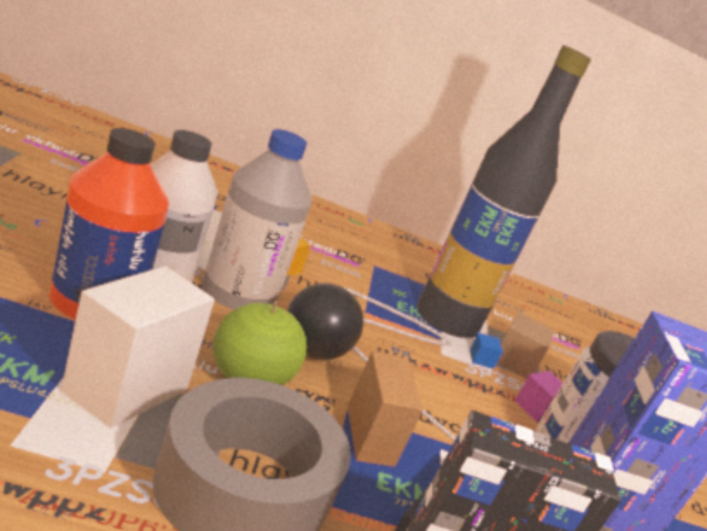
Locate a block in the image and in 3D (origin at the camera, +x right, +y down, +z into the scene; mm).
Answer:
(486, 350), at (133, 84, 746)

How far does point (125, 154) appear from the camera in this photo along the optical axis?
1.863ft

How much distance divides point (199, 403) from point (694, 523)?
45.4cm

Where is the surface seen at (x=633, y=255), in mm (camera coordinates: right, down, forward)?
(417, -18, 1090)

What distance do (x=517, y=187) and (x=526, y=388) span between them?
0.629 ft

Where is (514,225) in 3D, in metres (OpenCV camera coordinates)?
(0.157, -0.039, 0.731)

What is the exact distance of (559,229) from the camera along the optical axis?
1.087 metres

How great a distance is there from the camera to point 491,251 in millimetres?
743

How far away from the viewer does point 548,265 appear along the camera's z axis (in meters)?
1.113

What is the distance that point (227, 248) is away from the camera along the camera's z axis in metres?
0.674

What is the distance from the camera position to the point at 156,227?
0.594m

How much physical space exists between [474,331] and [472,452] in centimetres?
42.8

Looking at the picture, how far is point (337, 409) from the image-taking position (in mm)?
616

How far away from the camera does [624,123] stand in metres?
1.013

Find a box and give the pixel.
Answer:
[135,343]

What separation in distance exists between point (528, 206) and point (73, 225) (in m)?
0.392
